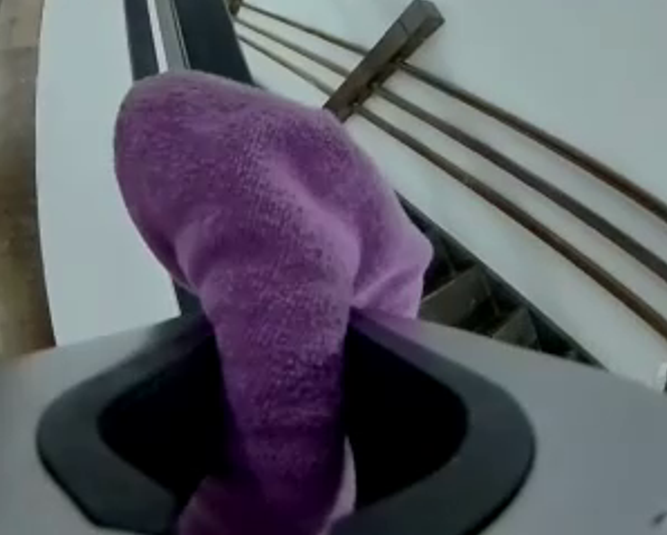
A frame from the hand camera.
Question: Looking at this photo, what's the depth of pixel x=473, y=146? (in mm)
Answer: 1476

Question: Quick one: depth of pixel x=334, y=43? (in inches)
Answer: 74.7

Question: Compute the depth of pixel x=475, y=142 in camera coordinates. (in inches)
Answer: 57.5

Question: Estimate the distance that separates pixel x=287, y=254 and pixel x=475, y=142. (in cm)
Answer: 163.3

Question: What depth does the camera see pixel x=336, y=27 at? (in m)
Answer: 1.857

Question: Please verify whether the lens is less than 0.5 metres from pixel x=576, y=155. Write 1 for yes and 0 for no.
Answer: 0

